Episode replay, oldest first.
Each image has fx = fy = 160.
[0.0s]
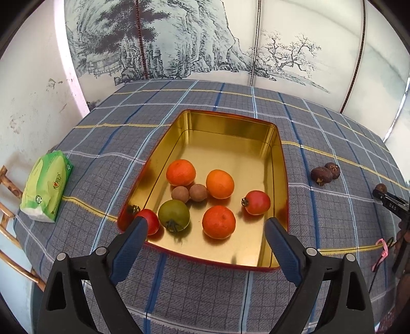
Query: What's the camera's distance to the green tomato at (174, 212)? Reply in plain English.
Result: In this image, the depth of the green tomato at (174, 212) is roughly 6.7 inches.
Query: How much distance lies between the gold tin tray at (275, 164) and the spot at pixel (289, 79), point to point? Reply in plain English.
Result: The 3D distance between the gold tin tray at (275, 164) and the spot at pixel (289, 79) comes to 21.8 inches.
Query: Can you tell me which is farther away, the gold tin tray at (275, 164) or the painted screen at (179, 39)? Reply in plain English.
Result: Comparing how far the gold tin tray at (275, 164) and the painted screen at (179, 39) are from the camera, the farther is the painted screen.
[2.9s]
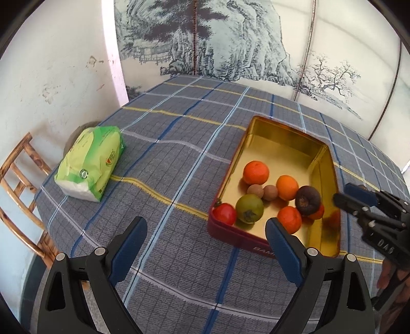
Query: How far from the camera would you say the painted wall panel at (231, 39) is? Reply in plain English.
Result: In camera coordinates, the painted wall panel at (231, 39) has a depth of 18.9 inches.
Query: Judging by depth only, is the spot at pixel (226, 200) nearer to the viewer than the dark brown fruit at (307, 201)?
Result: No
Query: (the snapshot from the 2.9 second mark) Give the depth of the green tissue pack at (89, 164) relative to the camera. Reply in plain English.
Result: The camera is separated from the green tissue pack at (89, 164) by 7.6 inches.
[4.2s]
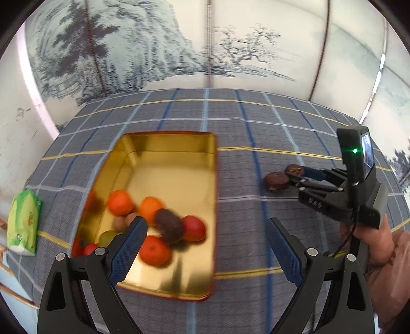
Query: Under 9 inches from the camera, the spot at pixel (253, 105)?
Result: No
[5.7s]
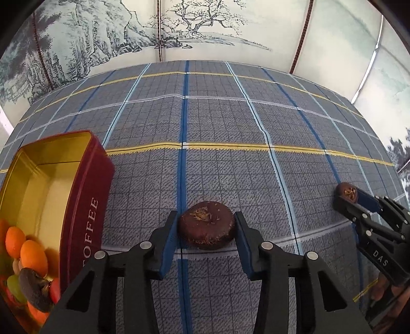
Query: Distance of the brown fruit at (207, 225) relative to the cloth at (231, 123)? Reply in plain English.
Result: The distance from the cloth at (231, 123) to the brown fruit at (207, 225) is 5.6 inches.
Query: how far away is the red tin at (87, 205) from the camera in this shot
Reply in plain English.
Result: Seen from the camera, the red tin at (87, 205) lies at a depth of 3.7 inches.
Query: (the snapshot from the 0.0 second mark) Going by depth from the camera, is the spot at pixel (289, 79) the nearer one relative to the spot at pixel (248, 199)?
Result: No
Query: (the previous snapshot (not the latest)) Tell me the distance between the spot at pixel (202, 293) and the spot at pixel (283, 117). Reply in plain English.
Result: The actual distance between the spot at pixel (202, 293) and the spot at pixel (283, 117) is close to 17.6 inches.
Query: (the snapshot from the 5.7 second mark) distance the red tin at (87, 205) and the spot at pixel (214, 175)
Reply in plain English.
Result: The vector from the red tin at (87, 205) to the spot at pixel (214, 175) has a length of 4.6 inches.
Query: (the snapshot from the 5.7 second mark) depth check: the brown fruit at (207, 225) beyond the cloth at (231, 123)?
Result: No
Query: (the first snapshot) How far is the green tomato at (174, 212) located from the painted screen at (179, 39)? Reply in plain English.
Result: The distance from the green tomato at (174, 212) to the painted screen at (179, 39) is 26.5 inches.
